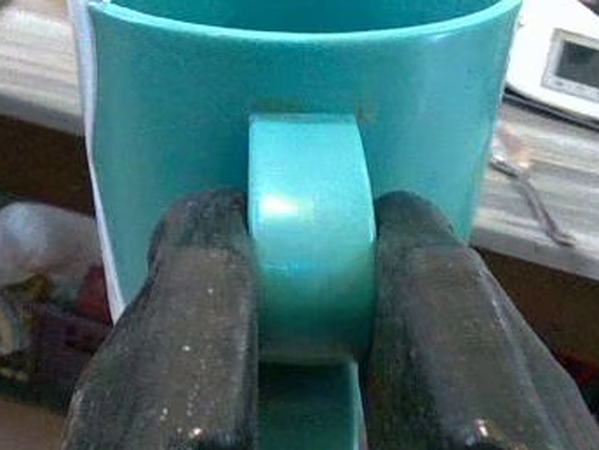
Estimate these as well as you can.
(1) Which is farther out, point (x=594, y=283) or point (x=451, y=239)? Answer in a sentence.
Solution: Looking at point (x=594, y=283) and point (x=451, y=239), the one further back is point (x=594, y=283).
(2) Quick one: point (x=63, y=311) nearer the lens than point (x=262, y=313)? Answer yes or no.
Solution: No
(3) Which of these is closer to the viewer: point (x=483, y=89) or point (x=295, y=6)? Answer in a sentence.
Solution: Of point (x=483, y=89) and point (x=295, y=6), the camera is closer to point (x=483, y=89).
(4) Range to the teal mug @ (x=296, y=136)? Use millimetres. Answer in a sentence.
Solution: By my estimate, the teal mug @ (x=296, y=136) is 92 mm from the camera.
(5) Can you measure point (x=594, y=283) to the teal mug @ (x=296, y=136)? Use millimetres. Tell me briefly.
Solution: Straight-line distance, point (x=594, y=283) to the teal mug @ (x=296, y=136): 455 mm.
